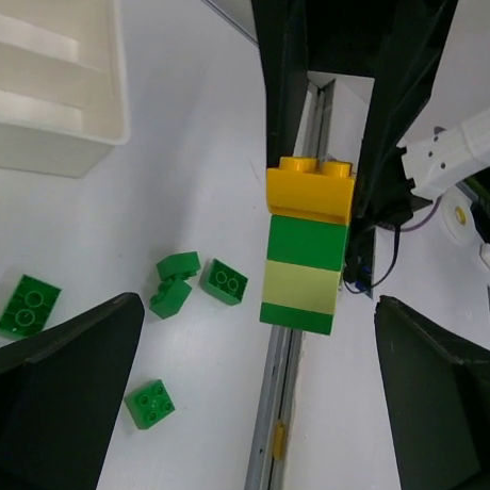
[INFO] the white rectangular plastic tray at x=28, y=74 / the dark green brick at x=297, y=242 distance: 0.341 m
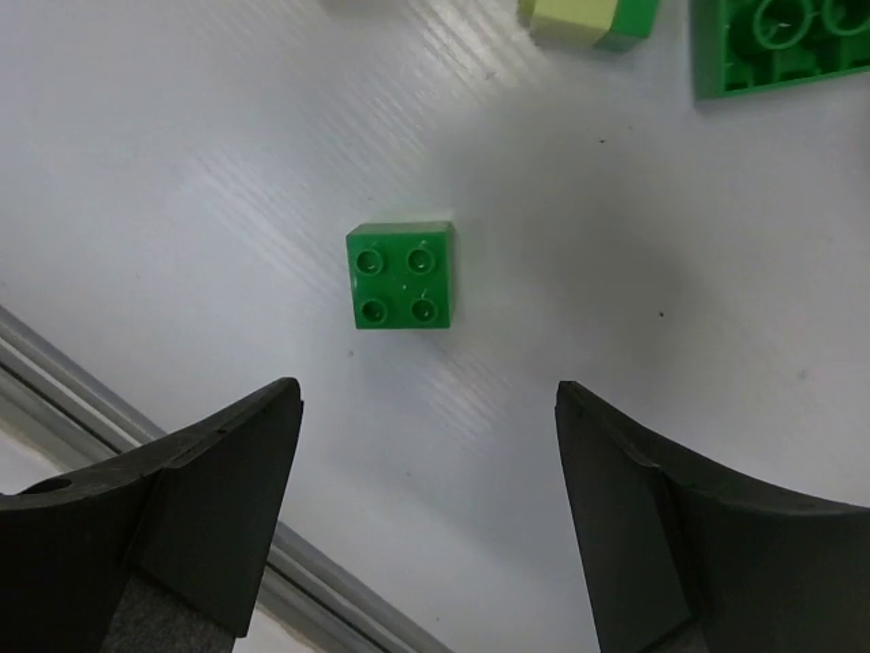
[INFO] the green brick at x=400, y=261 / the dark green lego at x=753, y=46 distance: 0.113 m
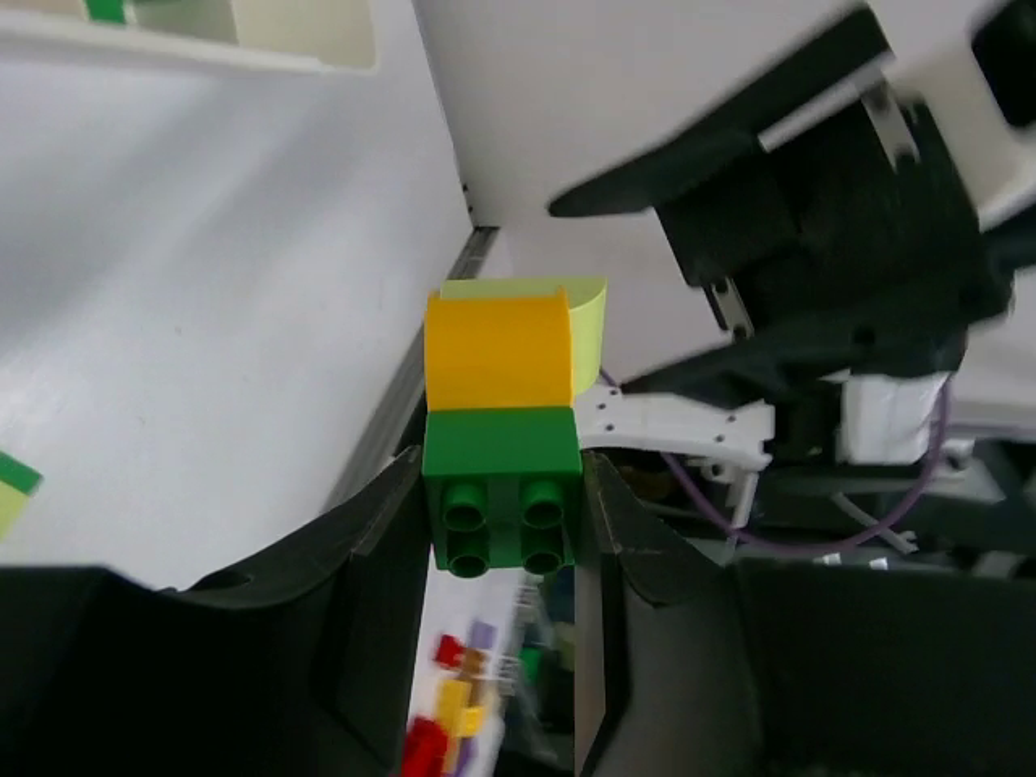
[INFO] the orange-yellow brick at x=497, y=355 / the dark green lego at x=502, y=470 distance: 0.028 m
